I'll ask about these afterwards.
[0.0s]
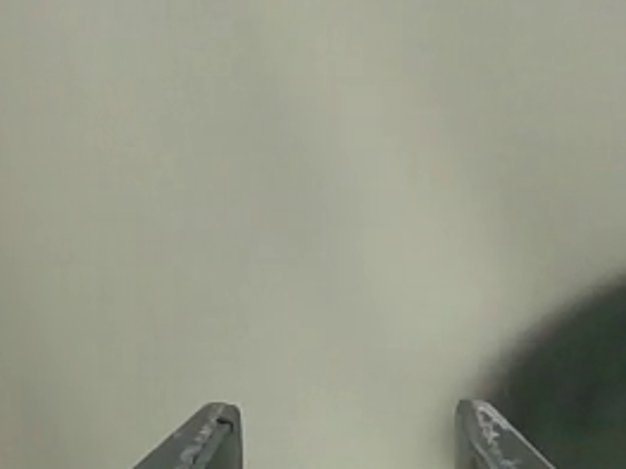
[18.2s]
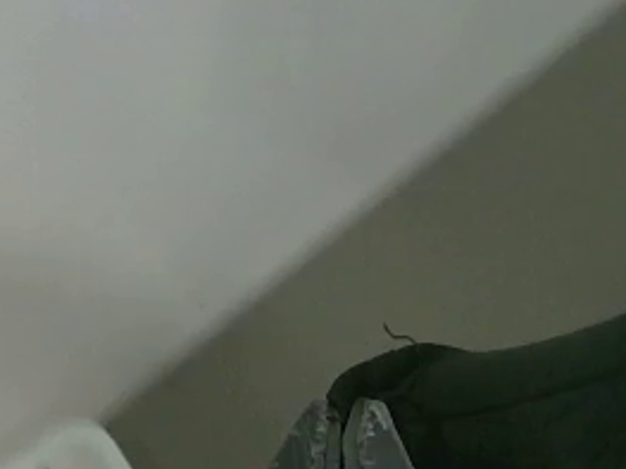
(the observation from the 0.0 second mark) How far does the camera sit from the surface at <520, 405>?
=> The depth is 36.5 cm.
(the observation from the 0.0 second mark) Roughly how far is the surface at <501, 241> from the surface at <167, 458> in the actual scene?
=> Around 28.7 cm.
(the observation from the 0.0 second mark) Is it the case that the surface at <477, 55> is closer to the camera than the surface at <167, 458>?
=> no
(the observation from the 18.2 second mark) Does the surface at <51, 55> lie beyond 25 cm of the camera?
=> yes
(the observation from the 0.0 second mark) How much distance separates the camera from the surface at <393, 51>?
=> Estimated at 40.1 cm.
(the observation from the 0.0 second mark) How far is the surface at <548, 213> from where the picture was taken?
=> Its depth is about 38.7 cm.
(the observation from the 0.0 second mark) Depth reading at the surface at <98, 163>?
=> That's 39.5 cm.
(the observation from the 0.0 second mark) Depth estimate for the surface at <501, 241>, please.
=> It's about 38.5 cm away.
